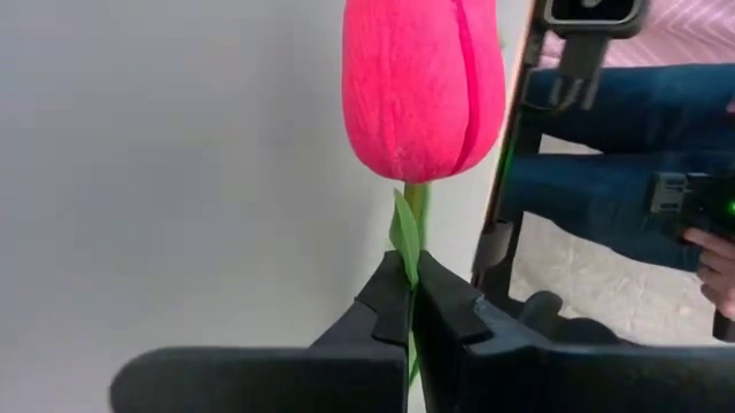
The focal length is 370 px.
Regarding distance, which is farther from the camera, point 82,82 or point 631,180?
point 631,180

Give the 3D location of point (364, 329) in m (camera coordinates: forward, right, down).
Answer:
(0.063, -0.001, 0.020)

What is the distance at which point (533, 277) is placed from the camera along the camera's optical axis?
1.87 m

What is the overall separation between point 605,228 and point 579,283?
1238 mm

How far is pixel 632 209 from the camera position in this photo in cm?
62.0

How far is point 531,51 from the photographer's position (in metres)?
0.21

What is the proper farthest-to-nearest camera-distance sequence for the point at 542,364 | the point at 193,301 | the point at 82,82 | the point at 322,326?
the point at 322,326
the point at 193,301
the point at 82,82
the point at 542,364

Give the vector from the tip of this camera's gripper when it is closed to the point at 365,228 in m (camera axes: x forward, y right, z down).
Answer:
(0.049, -0.012, -0.011)

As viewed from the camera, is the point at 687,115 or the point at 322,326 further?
the point at 687,115

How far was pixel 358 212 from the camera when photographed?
0.500 feet

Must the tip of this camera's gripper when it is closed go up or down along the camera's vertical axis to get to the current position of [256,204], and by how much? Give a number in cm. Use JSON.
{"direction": "up", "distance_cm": 2.1}

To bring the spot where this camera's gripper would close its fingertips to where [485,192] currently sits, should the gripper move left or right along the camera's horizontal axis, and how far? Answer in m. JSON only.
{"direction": "right", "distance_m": 0.059}

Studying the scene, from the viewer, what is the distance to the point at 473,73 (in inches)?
3.39

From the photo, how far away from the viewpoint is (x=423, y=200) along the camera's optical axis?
0.10 metres

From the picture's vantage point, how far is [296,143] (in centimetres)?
12.1

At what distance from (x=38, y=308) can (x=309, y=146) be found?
82mm

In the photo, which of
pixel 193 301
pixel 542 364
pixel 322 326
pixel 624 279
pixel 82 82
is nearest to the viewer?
pixel 542 364

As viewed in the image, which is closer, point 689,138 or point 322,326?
point 322,326

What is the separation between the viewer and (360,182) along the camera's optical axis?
148 mm

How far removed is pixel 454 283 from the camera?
0.266 feet

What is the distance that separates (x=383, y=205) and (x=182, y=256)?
0.08m

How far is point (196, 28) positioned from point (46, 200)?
5.2 cm

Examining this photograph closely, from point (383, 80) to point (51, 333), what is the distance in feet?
0.32

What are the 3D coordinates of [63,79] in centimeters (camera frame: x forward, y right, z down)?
(7.6, -6.4, -2.7)

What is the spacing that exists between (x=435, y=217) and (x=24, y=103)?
160mm

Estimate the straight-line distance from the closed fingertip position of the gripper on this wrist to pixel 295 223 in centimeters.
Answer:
4.5

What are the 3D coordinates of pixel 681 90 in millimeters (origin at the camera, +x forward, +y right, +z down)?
(612, 517, -200)
